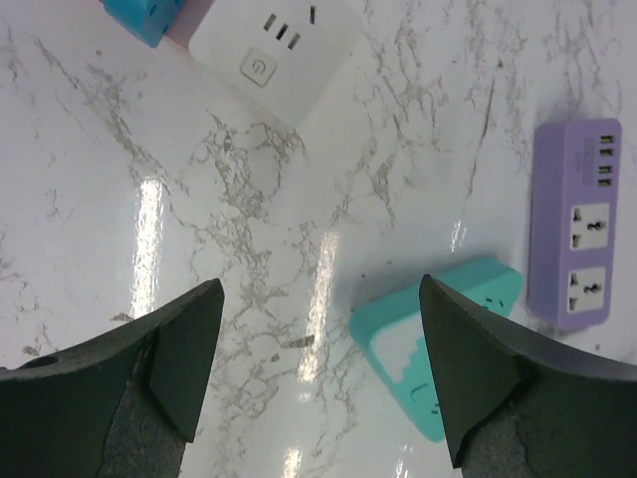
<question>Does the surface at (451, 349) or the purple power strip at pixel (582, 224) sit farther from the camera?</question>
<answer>The purple power strip at pixel (582, 224).</answer>
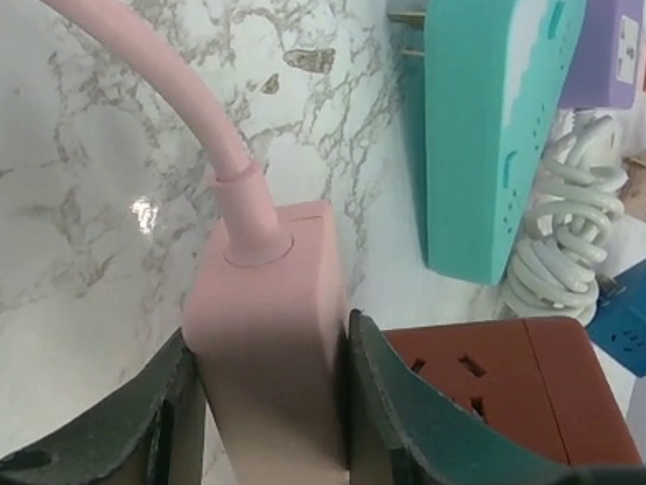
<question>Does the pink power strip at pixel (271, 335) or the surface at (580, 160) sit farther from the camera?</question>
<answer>The surface at (580, 160).</answer>
